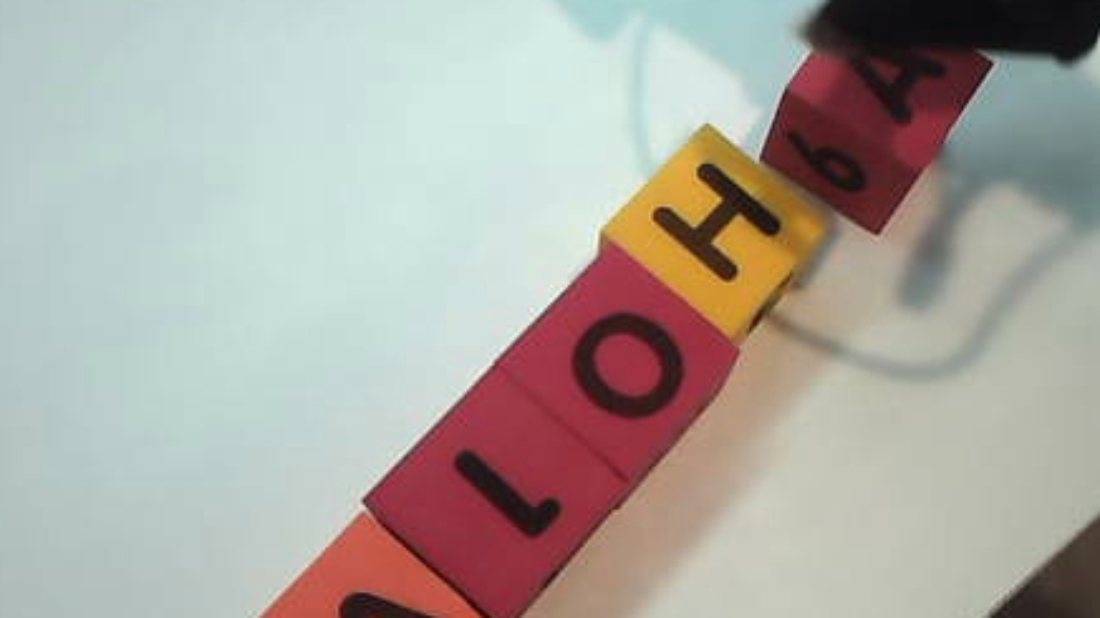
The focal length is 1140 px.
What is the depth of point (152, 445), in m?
0.351
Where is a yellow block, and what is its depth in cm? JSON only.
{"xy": [720, 223], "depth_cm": 34.4}
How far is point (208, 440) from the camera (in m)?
0.354
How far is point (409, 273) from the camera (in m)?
0.380
